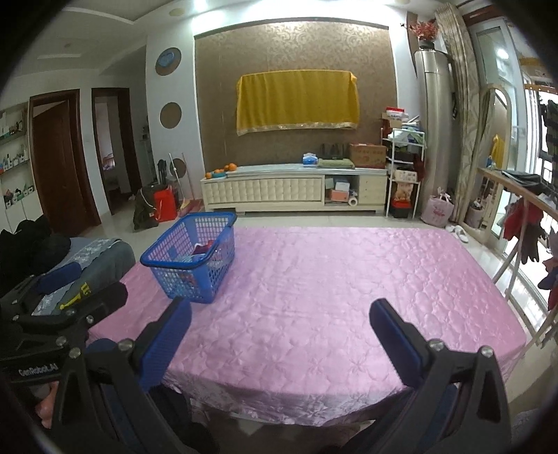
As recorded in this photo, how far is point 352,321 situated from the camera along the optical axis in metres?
0.39

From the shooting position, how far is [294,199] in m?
1.90

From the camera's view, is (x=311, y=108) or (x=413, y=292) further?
(x=311, y=108)

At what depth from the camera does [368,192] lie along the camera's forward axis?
1.79 m

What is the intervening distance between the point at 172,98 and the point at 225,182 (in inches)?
48.88

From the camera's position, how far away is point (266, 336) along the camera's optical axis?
1.225ft

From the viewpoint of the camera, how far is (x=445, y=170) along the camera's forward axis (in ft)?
4.91

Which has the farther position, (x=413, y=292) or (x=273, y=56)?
(x=273, y=56)

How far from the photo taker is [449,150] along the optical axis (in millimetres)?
1400

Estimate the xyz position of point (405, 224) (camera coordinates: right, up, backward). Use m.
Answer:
(1.120, 0.121, -1.675)

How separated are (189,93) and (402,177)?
7.468 ft

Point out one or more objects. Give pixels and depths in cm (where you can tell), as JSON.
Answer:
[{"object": "packets", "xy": [204, 251]}, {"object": "cloth", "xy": [349, 279], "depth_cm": 50.6}]

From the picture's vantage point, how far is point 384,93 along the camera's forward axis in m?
1.58

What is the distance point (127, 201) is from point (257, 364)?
147.65 inches

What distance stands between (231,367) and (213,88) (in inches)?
92.37

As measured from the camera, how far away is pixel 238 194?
6.288 ft

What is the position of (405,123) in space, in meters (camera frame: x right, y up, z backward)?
(1.130, 1.026, -1.483)

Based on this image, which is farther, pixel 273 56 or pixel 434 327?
pixel 273 56
